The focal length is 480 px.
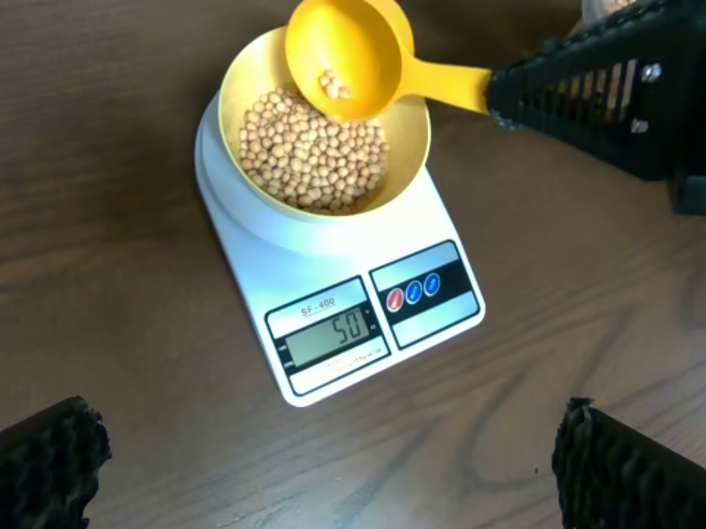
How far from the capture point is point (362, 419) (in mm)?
309

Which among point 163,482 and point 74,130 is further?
point 74,130

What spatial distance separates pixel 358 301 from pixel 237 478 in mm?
129

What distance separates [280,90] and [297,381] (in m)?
0.18

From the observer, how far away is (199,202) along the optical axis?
1.035 feet

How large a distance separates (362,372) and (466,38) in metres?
0.30

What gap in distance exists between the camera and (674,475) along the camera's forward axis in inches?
2.67

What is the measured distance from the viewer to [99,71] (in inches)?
12.57

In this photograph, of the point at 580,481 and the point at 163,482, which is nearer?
the point at 580,481

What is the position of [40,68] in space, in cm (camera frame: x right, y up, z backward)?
(-21.0, 13.2, -31.0)

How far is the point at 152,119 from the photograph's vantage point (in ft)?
1.05

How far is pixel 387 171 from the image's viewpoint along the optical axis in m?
0.30

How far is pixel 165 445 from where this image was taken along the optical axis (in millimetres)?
275

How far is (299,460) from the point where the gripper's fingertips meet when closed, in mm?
218

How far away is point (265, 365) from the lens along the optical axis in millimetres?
301

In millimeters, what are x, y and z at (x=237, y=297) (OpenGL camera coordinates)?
(-75, -21, -307)

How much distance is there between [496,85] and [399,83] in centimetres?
4.5

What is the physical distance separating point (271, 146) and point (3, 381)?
0.20m

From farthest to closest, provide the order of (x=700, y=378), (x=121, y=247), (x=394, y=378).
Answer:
(x=700, y=378), (x=394, y=378), (x=121, y=247)

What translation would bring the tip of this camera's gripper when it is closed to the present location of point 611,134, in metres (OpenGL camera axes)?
(0.112, 0.088, -0.108)

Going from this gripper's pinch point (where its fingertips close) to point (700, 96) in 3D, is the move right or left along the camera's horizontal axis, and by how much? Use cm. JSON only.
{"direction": "right", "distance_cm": 12.9}

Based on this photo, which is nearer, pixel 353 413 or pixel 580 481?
pixel 580 481

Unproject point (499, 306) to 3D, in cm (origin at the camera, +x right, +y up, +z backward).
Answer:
(10.7, -3.1, -35.6)

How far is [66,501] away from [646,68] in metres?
0.22

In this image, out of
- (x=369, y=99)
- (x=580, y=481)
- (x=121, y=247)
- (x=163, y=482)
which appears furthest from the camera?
(x=121, y=247)

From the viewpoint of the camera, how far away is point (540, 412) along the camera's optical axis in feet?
1.13

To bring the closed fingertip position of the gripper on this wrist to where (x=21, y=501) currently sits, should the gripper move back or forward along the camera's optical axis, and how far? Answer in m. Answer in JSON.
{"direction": "back", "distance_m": 0.025}
